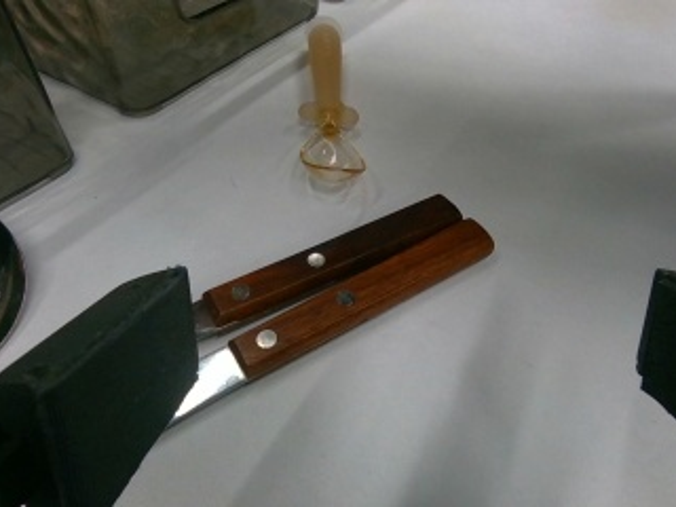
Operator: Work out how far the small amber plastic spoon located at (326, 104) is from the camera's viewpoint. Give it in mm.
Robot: 215 millimeters
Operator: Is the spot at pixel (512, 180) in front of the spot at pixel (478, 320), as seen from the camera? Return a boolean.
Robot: false
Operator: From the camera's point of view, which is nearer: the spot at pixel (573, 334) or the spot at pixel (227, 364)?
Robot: the spot at pixel (227, 364)
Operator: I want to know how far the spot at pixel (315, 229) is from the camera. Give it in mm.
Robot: 178 millimeters
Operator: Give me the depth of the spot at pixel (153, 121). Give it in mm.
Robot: 213 millimeters
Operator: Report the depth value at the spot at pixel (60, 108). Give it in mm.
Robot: 213 millimeters
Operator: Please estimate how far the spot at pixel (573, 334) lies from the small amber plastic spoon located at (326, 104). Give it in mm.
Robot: 145 millimeters
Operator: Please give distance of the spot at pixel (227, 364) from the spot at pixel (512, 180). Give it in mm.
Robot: 148 millimeters
